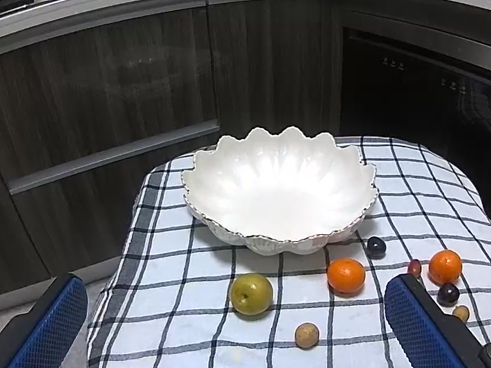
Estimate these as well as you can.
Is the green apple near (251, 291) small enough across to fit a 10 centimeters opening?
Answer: yes
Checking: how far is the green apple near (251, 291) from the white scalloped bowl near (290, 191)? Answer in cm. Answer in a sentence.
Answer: Between the green apple near (251, 291) and the white scalloped bowl near (290, 191), the distance is 24.3 centimeters.
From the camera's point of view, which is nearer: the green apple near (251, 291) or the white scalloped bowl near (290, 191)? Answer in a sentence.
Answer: From the camera's viewpoint, the closer of the green apple near (251, 291) and the white scalloped bowl near (290, 191) is the green apple.
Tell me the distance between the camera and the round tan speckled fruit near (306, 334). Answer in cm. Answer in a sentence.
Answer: The round tan speckled fruit near (306, 334) sits 34.0 centimeters from the camera.
